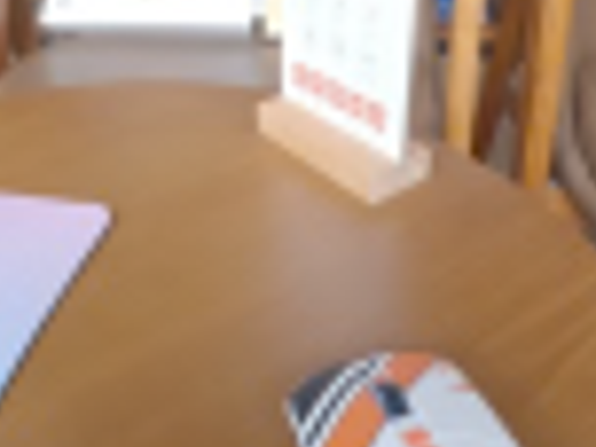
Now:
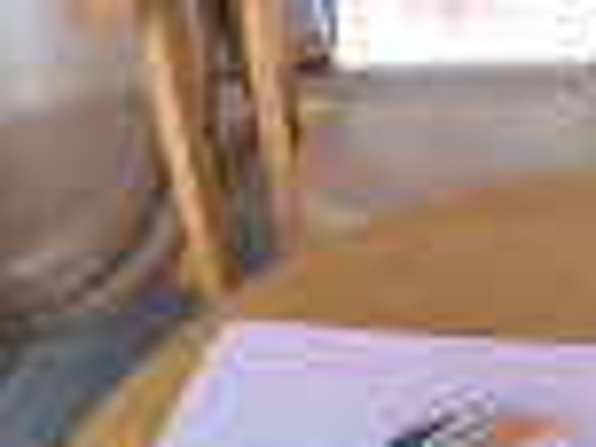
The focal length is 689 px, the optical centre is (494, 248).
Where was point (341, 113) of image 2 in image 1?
[36, 62]
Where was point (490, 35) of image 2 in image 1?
[168, 2]
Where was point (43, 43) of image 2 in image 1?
out of view
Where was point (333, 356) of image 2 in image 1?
out of view
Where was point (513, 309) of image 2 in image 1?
out of view
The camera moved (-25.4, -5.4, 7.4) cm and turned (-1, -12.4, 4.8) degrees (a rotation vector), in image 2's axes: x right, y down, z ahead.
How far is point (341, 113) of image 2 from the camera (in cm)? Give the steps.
Same point in image 1: (36, 62)
Lens distortion: too large to triangulate
Depth by eye ≈ 67.6 cm
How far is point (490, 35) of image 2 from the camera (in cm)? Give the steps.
Same point in image 1: (168, 2)
Lens distortion: too large to triangulate
Depth by eye ≈ 73.8 cm
